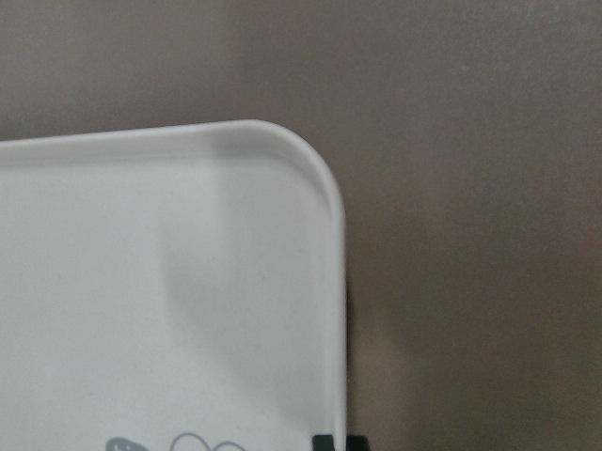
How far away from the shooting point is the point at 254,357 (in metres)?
0.206

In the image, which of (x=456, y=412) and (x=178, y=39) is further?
(x=178, y=39)

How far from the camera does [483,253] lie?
0.183 meters

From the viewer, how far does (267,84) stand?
0.217 m

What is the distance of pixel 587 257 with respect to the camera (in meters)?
0.168

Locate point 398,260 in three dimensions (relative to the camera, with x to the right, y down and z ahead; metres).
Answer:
(0.043, 0.017, 0.196)

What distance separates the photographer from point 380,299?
7.86 inches

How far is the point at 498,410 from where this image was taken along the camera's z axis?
18.3 cm

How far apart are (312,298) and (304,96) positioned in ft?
0.317

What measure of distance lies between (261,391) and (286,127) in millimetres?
127

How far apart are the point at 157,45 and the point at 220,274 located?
13.4 cm

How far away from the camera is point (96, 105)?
259mm

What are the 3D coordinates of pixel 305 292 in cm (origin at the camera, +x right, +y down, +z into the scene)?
(0.1, 3.2, 20.1)

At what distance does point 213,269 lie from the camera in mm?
211

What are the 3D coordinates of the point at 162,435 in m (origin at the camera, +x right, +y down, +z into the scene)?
(-0.068, 0.103, 0.212)

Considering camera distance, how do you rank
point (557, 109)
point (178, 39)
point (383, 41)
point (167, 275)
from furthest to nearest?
point (178, 39), point (167, 275), point (383, 41), point (557, 109)

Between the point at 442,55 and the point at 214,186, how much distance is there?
4.68 inches

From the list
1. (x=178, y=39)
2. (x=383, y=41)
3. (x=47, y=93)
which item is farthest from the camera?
(x=47, y=93)

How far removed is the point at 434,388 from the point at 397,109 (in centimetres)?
12.5

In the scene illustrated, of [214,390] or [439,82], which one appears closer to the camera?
[439,82]

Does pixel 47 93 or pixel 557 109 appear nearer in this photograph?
pixel 557 109

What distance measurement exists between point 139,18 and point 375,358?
8.78 inches

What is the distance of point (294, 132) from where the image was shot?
212 millimetres
